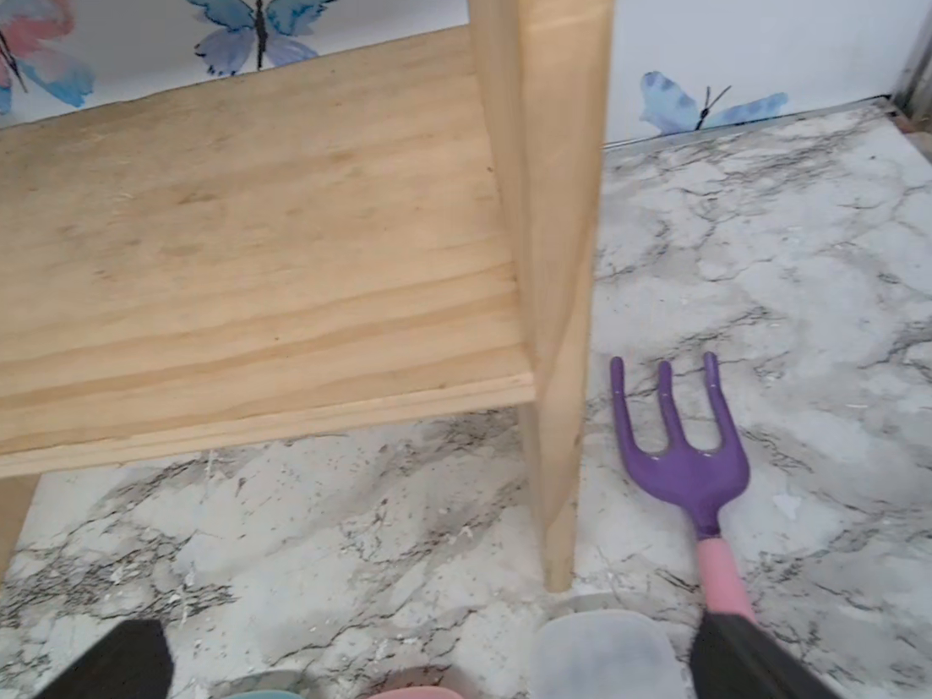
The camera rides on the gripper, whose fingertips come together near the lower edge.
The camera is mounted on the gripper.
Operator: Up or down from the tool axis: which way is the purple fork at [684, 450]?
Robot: down
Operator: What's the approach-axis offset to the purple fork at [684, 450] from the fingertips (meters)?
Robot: 0.225
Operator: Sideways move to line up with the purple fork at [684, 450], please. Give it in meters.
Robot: 0.161 right
